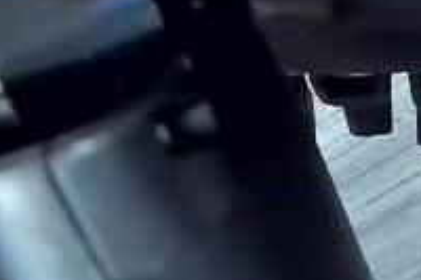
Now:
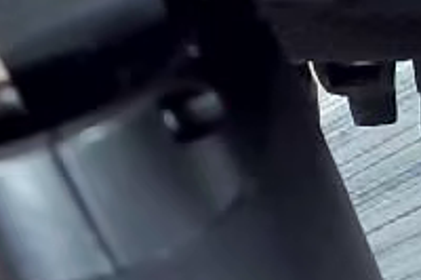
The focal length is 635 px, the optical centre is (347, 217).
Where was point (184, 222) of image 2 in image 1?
moved
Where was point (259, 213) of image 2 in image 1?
on the gripper
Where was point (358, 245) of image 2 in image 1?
on the gripper
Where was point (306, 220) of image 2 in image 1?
on the gripper
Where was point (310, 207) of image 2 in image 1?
on the gripper
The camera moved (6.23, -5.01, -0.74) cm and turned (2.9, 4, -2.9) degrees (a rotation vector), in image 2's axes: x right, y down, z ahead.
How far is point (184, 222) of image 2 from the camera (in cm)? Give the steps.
Match in image 1: it moved, so can't triangulate
Depth by eye ≈ 4.8 cm
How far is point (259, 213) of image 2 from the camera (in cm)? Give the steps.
Match in image 1: it moves with the camera, so can't triangulate
Depth by eye ≈ 5.1 cm
